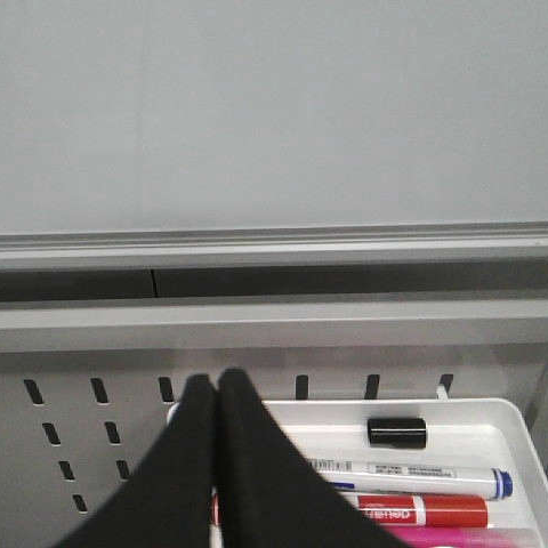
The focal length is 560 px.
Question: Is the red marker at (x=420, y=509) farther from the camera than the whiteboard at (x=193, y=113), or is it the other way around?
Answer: red marker

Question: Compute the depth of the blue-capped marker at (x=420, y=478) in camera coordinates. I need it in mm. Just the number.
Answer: 301

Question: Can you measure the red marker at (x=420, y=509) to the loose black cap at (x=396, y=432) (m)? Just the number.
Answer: 0.048

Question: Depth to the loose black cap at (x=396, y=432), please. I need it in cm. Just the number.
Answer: 32.7

